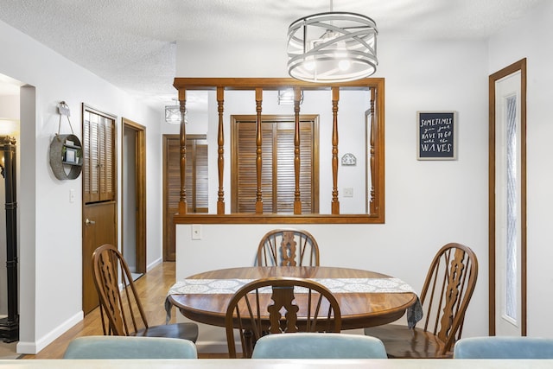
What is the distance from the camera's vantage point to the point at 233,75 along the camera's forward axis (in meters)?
3.21

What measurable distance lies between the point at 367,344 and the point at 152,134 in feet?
18.2

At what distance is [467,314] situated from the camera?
3209mm

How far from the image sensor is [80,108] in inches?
156

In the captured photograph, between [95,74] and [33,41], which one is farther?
[95,74]

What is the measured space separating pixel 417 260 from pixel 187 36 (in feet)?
7.88

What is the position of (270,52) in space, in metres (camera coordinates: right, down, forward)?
(-0.04, -1.00, 3.21)

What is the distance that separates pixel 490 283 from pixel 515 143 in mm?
1049

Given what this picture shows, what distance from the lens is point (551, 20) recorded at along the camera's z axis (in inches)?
98.3

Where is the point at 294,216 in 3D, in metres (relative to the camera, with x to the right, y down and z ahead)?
(0.13, 0.24, 3.13)

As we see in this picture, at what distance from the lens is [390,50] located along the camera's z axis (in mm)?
3199

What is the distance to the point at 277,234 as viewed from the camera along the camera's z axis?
307 cm

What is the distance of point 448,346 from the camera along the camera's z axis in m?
1.98

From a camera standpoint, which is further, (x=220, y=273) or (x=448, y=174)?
(x=448, y=174)

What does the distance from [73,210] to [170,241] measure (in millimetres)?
2871

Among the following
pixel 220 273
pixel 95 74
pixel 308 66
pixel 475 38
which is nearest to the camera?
pixel 308 66

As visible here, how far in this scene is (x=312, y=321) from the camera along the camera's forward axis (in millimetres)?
1751

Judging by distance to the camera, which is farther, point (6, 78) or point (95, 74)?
point (95, 74)

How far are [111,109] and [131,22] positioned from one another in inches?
80.6

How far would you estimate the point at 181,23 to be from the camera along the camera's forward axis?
2.89 metres

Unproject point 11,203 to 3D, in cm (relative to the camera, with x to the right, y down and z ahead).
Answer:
(-212, 15, 339)

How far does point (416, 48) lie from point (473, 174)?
3.44 feet

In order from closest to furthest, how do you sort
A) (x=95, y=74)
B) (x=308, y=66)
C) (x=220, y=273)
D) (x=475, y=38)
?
(x=308, y=66)
(x=220, y=273)
(x=475, y=38)
(x=95, y=74)
